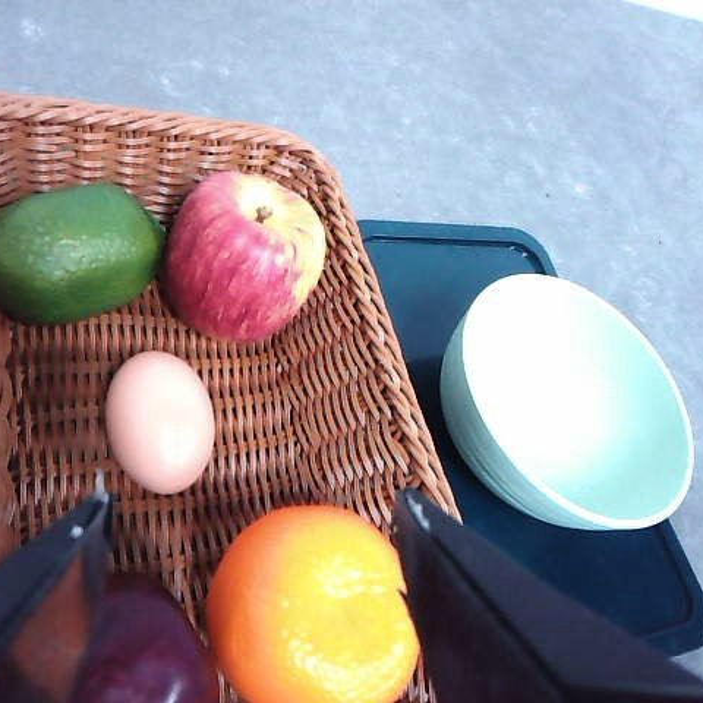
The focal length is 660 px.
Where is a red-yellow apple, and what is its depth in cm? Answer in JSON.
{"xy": [246, 242], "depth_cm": 27.5}
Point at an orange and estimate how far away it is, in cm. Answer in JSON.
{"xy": [308, 621], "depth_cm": 22.1}
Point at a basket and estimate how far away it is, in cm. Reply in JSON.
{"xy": [318, 413], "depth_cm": 31.5}
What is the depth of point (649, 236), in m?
0.537
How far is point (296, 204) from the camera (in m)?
0.301
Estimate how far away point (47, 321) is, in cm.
28.1
